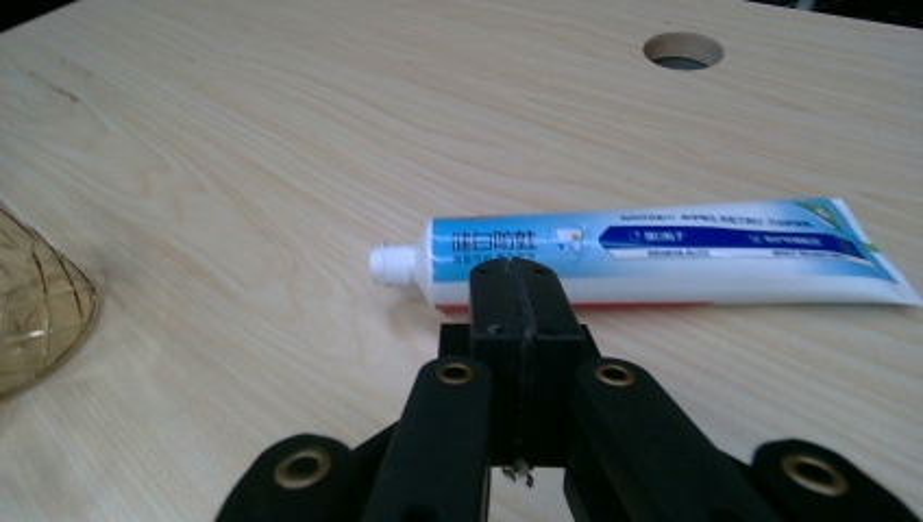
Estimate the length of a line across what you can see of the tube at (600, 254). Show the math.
Physical size ≈ 20.1 cm
Edge pixels: (371, 257), (878, 252)
Size in pixels = √((878 − 371)² + (257 − 252)²) = 507 px
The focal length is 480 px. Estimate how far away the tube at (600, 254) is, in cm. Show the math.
Distance = focal length × physical size ÷ size in pixels = 480 × 20.1 ÷ 507 = 19.0 cm
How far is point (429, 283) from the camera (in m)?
0.180
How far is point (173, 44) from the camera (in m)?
0.394
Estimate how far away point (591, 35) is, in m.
0.326
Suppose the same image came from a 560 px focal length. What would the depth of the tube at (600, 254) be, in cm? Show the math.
Distance = focal length × physical size ÷ size in pixels = 560 × 20.1 ÷ 507 = 22.2 cm
